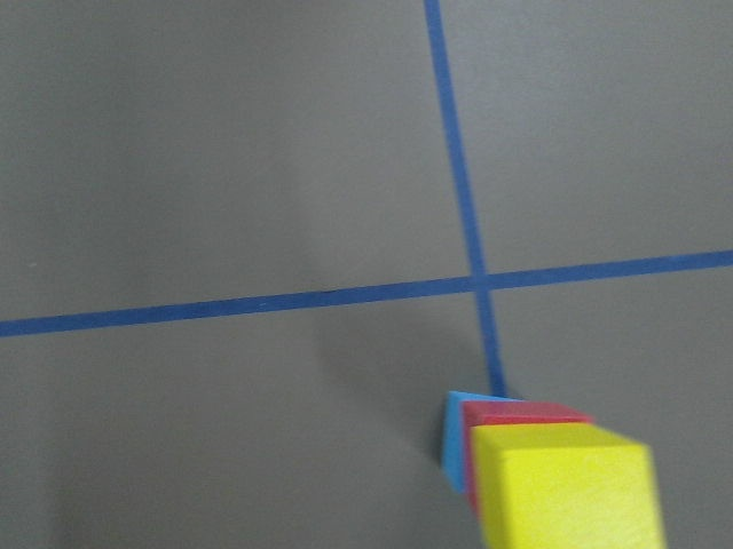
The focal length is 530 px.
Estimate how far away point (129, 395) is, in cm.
32.3
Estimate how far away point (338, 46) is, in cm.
34.2
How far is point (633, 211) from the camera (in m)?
0.331
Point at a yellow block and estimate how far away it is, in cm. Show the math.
Pixel: (558, 485)
Endpoints: (477, 486), (655, 486)
Apparent size = 655 - 477 = 178 px
Actual size ≈ 5.8 cm
Depth = focal length · actual size / apparent size = 530 · 5.8 / 178 = 17.3 cm
